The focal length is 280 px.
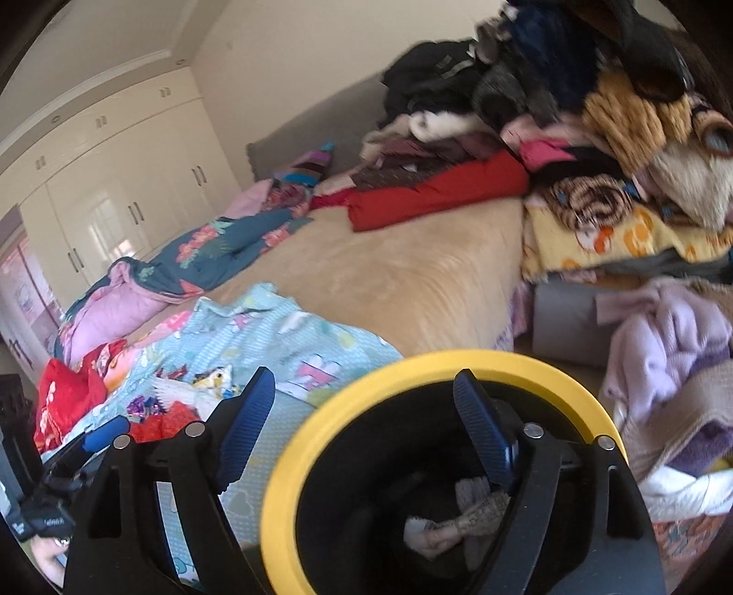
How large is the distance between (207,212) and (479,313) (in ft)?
9.965

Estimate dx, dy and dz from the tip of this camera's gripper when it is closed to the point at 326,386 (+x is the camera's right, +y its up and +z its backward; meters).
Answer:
(-0.044, -0.061, -0.178)

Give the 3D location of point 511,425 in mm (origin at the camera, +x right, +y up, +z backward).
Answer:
(47, -40, -75)

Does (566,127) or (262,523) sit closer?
(262,523)

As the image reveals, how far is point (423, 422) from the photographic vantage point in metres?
0.262

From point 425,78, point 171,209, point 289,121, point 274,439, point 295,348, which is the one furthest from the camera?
point 171,209

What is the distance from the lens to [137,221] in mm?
2033

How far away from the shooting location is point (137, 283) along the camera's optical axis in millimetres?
986

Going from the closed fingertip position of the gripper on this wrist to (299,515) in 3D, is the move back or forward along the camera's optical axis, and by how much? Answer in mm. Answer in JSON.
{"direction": "forward", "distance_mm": 49}

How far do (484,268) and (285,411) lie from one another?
0.425m

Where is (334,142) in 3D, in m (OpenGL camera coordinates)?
(-0.179, 0.946, -1.492)

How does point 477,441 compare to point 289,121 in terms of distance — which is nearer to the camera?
point 477,441

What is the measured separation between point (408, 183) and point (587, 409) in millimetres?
705

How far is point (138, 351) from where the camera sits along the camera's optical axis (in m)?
0.537

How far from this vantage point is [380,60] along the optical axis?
1.193m

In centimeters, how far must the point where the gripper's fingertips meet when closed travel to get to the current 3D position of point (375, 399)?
13.6

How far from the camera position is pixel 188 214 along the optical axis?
96.64 inches

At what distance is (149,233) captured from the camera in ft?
7.088

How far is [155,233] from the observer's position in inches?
87.01

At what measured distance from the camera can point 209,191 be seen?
101.49 inches

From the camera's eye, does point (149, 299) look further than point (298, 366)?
Yes

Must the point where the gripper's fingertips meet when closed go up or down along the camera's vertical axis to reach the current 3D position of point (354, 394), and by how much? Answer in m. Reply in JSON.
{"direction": "down", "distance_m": 0.051}

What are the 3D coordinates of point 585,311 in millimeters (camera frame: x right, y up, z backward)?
(515, -26, -506)

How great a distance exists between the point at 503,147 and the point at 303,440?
80.9 cm

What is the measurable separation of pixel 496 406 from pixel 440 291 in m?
0.359

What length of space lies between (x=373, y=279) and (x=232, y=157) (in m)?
2.970

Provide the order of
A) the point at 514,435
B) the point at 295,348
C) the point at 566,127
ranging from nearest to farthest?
the point at 514,435 → the point at 295,348 → the point at 566,127
